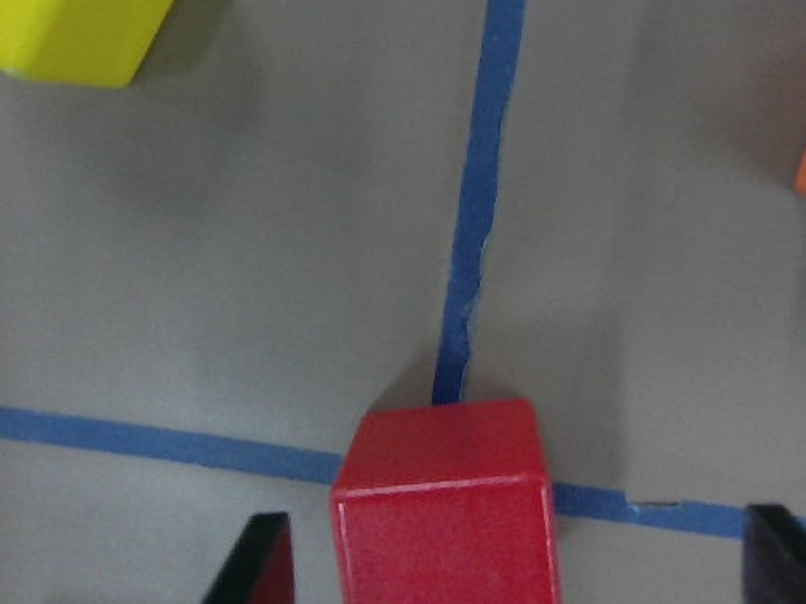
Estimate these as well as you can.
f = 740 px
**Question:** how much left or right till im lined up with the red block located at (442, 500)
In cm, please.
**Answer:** 1.5 centimetres to the left

